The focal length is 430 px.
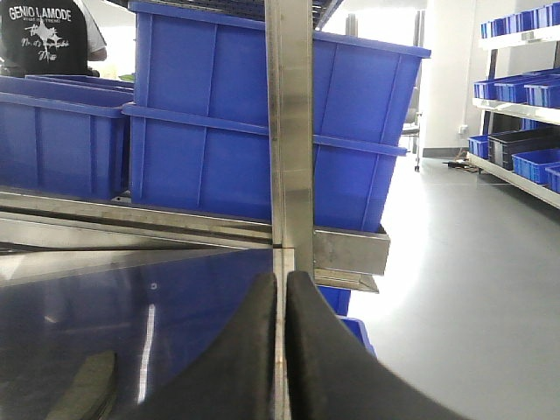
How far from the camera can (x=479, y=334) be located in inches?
76.98

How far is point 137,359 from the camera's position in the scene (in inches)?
16.22

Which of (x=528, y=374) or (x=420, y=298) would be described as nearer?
(x=528, y=374)

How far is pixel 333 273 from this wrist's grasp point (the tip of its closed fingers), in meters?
0.655

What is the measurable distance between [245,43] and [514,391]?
63.17 inches

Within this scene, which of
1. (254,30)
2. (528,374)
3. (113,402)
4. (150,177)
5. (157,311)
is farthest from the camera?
(528,374)

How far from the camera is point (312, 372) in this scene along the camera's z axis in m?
0.075

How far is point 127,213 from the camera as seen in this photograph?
2.350ft

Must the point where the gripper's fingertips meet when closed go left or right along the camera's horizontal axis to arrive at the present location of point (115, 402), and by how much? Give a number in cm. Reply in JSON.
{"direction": "left", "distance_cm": 13.7}

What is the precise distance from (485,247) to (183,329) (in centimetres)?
276.4

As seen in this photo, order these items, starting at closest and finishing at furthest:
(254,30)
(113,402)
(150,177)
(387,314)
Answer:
(113,402) < (254,30) < (150,177) < (387,314)

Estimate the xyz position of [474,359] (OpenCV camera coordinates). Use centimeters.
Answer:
(77.5, 66.6, 179.9)

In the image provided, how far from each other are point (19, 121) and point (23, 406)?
1.849 feet

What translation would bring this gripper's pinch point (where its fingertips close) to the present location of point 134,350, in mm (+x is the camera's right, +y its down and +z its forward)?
(-144, 120, 305)

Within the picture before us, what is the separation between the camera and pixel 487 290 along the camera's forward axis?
2.326 meters

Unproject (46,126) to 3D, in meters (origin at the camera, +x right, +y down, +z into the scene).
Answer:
(-0.409, -0.119, 0.762)

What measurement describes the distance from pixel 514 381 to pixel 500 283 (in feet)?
2.665

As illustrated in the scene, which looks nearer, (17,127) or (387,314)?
(17,127)

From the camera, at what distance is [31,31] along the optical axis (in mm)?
1757

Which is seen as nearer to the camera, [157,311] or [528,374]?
[157,311]

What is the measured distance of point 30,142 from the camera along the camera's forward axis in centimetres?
77.5

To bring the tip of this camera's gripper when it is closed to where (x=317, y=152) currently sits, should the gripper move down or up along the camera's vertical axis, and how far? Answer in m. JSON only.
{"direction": "up", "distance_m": 0.101}

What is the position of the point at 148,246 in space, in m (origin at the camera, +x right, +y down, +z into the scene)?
(-0.211, 0.080, 0.685)

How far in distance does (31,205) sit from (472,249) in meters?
2.666

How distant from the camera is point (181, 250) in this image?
0.666m

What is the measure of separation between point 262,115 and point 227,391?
667mm

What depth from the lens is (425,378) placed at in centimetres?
169.6
